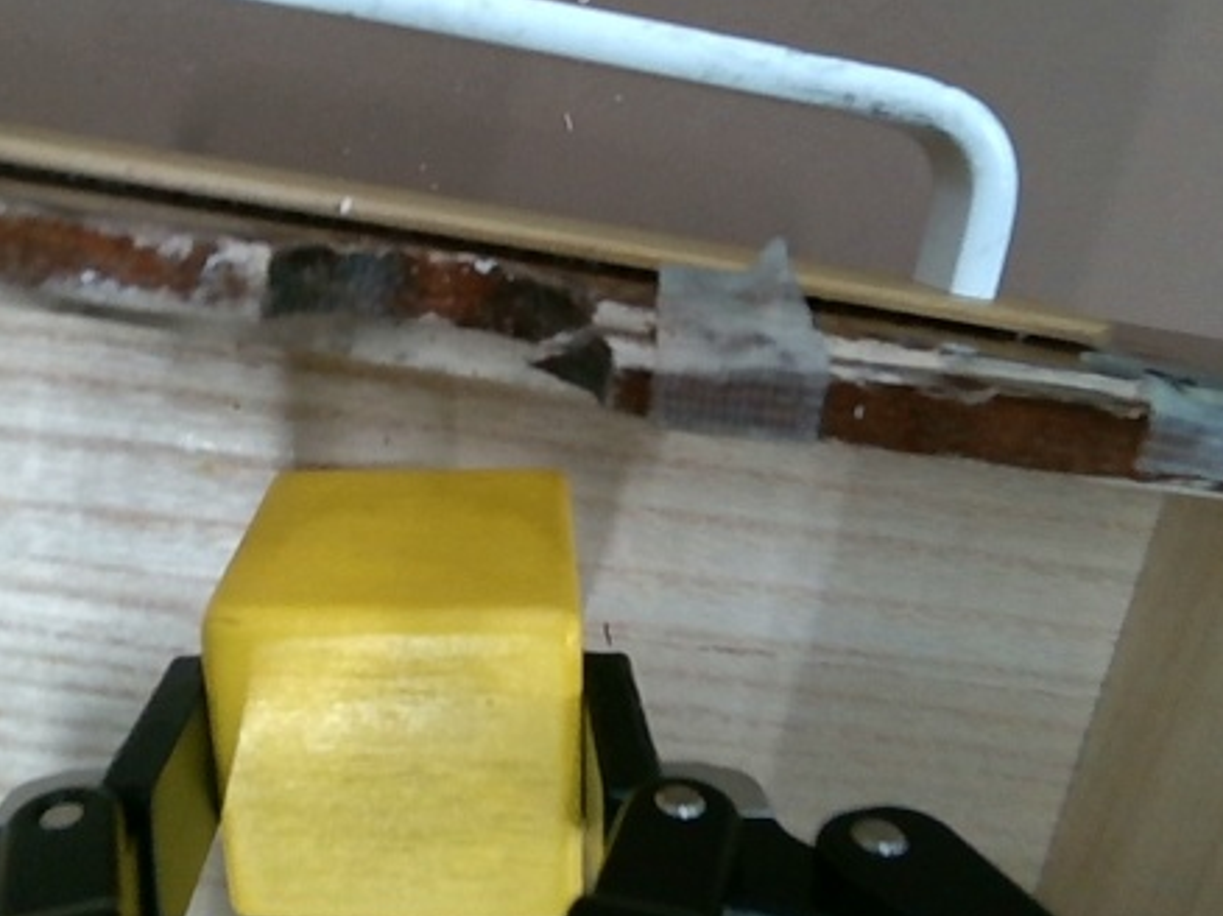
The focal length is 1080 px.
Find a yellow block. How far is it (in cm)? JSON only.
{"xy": [395, 688], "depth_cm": 14.2}
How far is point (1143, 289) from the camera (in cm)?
32.0
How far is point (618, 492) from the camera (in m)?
0.196
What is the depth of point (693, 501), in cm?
19.8
